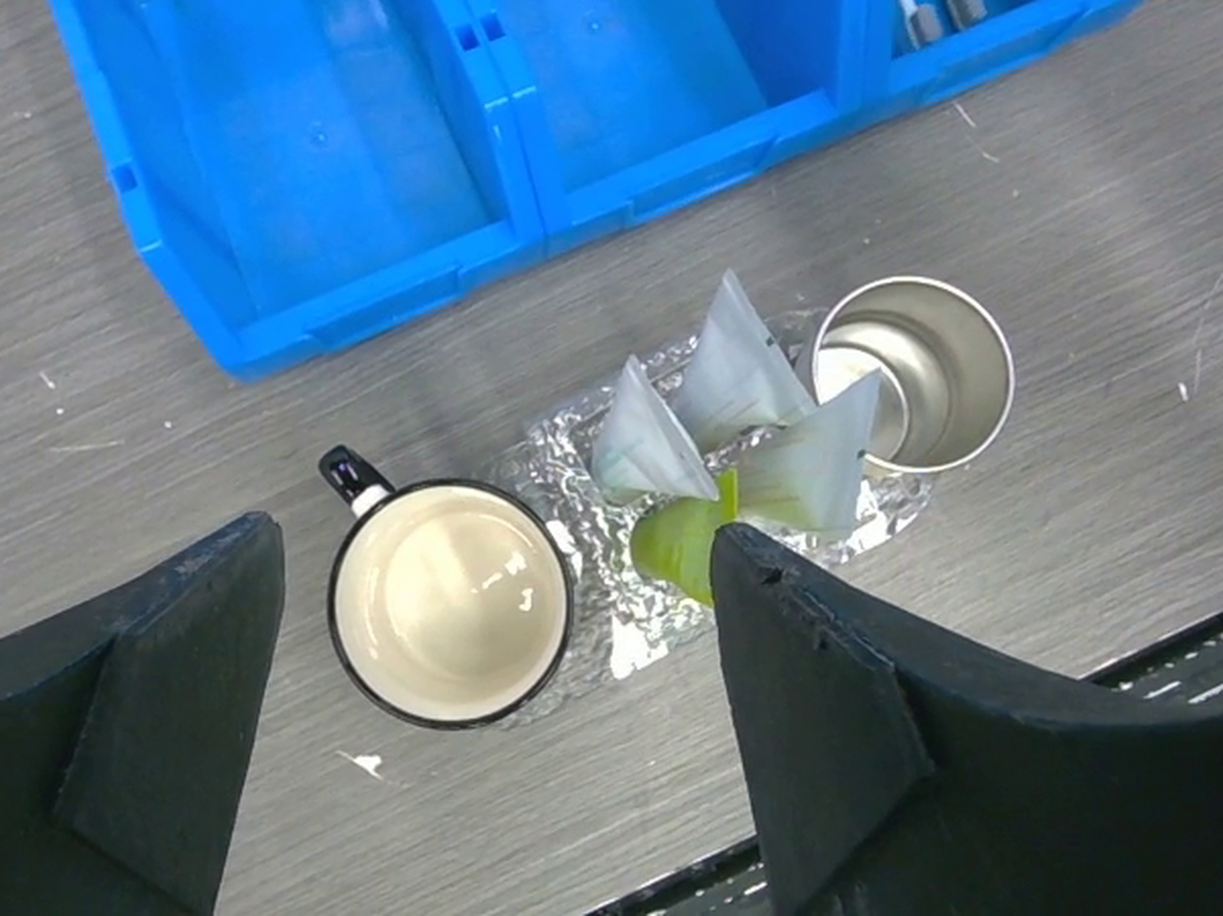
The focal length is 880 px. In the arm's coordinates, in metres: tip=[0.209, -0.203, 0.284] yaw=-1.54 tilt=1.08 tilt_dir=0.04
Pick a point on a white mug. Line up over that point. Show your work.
White mug: pixel (452, 589)
Going straight down, the gripper lands at: (508, 581)
Offset right in the picture ≈ -0.021 m
Offset up in the picture ≈ -0.003 m
Picture right, in the arm's axes = (cos(yaw), sin(yaw)) = (cos(-1.54), sin(-1.54)) = (0.031, -1.000)
Picture up, in the arm's axes = (-sin(yaw), cos(yaw)) = (1.000, 0.031)
Move = offset right × picture right + offset up × picture up = -0.021 × (0.031, -1.000) + (-0.003) × (1.000, 0.031) = (-0.004, 0.021) m
Target = tip + move = (0.209, -0.203) + (-0.004, 0.021) = (0.205, -0.182) m
Distance to move = √((-0.004)² + 0.021²) = 0.021 m
Lined up before moving (within 0.02 m)? 0.021 ≥ 0.02, so no
